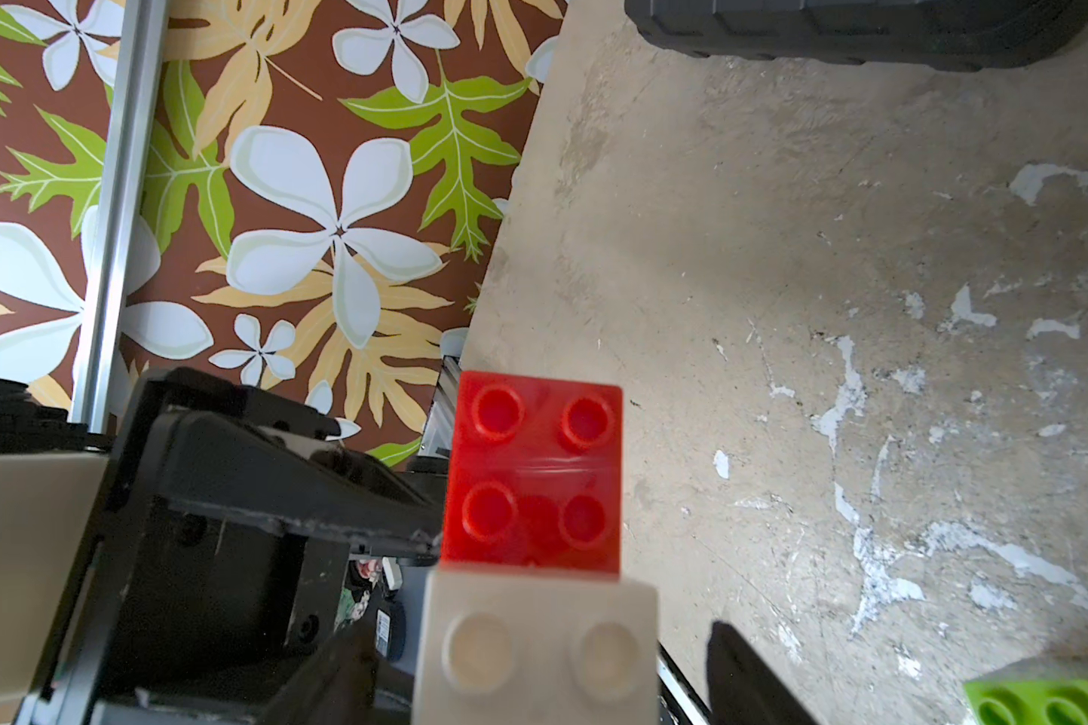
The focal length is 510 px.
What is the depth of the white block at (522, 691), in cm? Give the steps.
Real span ≈ 3.1 cm
Opposite edges: (415, 691), (657, 691)
Span in the image = 657 − 415 = 242 px
Distance from the camera = focal length × real span / span in the image = 510 × 3.1 / 242 = 6.5 cm
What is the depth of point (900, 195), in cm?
26.8
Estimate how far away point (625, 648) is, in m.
0.07
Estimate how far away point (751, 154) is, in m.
0.35
